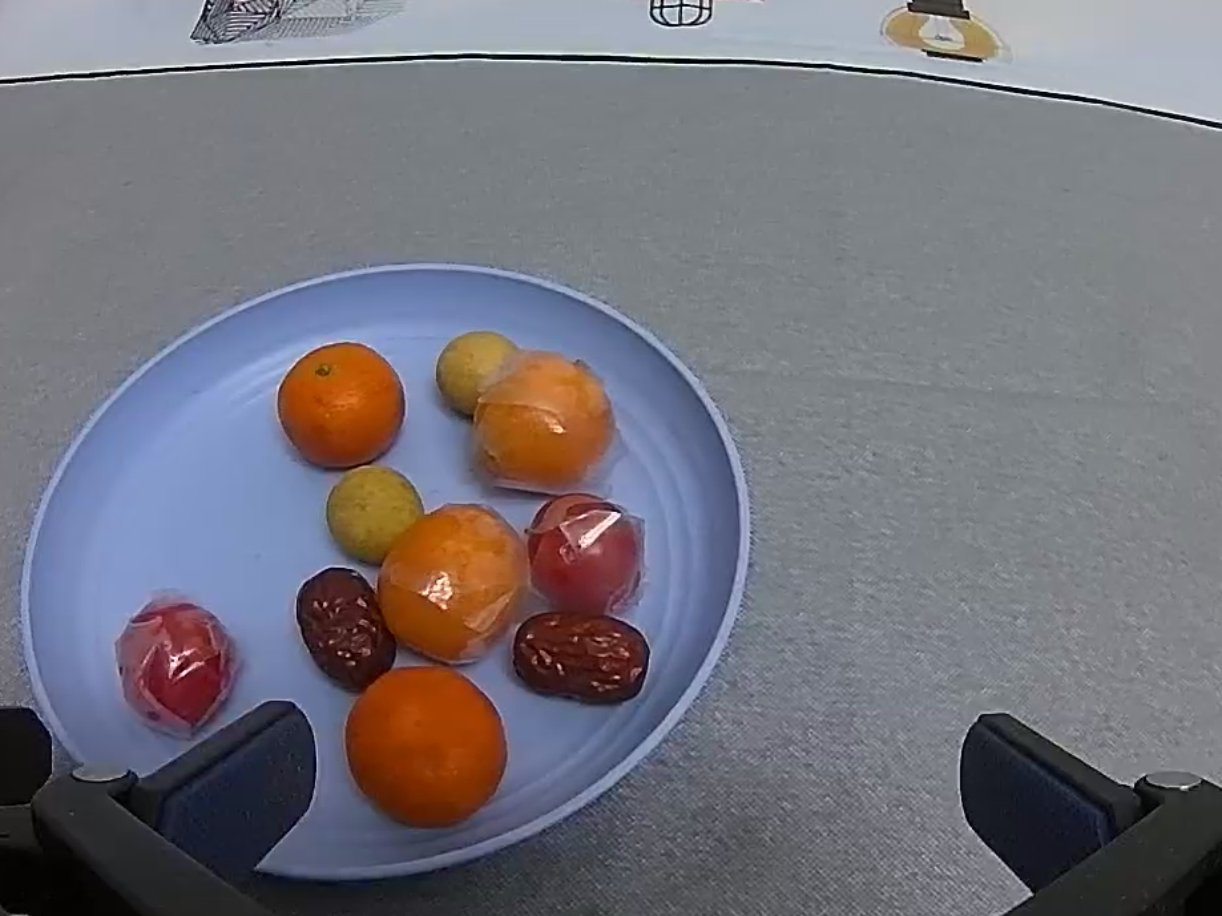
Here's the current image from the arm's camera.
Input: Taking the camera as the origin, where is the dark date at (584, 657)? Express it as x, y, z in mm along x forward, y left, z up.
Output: (235, 12, -42)
